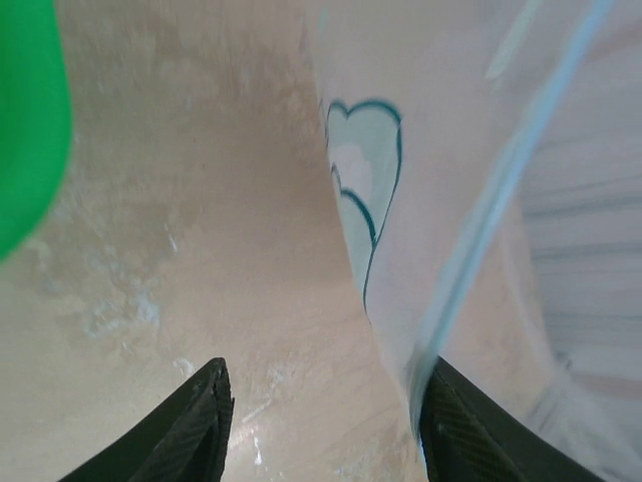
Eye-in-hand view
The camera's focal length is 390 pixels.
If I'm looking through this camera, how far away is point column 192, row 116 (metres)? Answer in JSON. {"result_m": 0.269}
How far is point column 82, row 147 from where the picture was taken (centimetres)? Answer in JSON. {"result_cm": 22.3}
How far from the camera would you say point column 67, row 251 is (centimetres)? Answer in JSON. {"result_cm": 21.2}
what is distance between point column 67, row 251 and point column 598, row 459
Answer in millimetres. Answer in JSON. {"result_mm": 857}
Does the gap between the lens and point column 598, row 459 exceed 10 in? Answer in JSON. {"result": true}
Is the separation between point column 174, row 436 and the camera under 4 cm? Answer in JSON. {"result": false}
